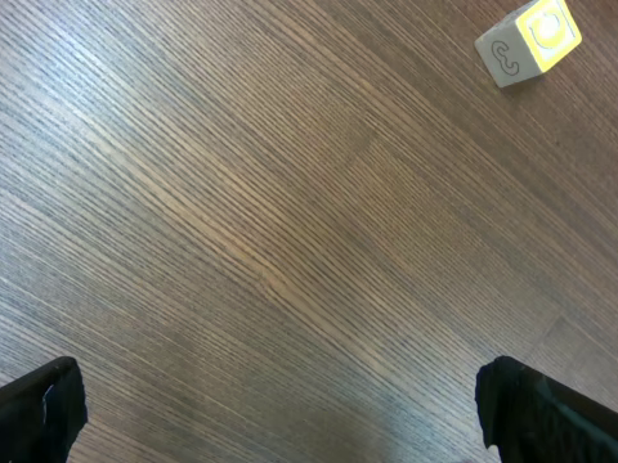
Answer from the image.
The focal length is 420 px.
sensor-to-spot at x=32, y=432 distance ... 0.075m
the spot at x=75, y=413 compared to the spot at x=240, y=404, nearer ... the spot at x=75, y=413
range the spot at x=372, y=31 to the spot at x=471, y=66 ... 0.060m
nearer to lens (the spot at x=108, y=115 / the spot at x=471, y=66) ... the spot at x=108, y=115
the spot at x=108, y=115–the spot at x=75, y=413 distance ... 0.136m
